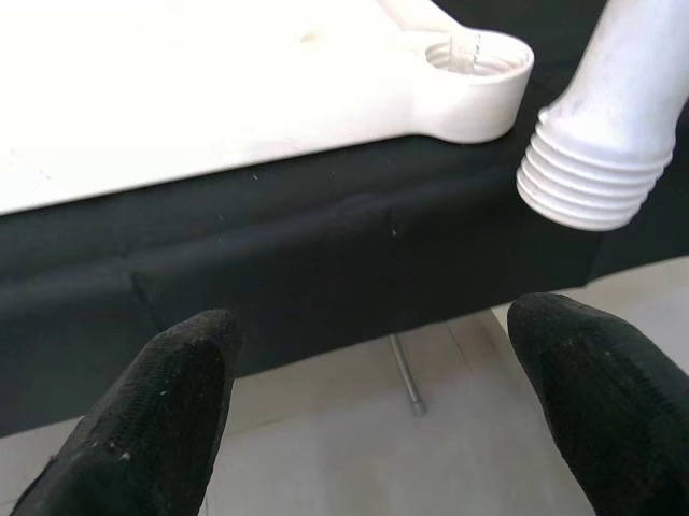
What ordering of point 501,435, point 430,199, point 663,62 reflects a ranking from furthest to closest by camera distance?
point 501,435
point 430,199
point 663,62

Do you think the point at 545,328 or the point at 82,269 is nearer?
the point at 545,328

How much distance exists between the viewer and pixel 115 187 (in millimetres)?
225

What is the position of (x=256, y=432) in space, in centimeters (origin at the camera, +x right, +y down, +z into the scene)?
(-17.3, 32.3, 81.6)

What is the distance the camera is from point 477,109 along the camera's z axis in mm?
226

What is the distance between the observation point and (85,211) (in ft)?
0.709

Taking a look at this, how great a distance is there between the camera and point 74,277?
0.194 metres

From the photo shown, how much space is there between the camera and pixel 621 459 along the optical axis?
0.066 metres

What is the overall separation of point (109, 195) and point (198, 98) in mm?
69

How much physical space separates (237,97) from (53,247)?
0.360ft

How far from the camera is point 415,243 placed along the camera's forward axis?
0.223 metres

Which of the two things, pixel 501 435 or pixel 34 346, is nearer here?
pixel 34 346

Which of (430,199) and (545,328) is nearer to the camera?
(545,328)

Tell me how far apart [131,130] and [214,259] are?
0.245ft

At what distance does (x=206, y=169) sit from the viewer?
0.230 metres

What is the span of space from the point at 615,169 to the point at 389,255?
0.104 metres

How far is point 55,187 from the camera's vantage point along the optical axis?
216mm

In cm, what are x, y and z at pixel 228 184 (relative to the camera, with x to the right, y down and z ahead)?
(-6.2, -3.8, 22.6)

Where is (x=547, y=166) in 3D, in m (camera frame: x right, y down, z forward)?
(0.086, -0.041, 0.193)

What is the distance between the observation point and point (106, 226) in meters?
0.209

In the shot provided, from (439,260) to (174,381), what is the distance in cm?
18.1

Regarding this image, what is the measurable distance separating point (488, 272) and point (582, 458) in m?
0.182

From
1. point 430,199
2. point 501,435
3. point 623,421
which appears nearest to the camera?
point 623,421
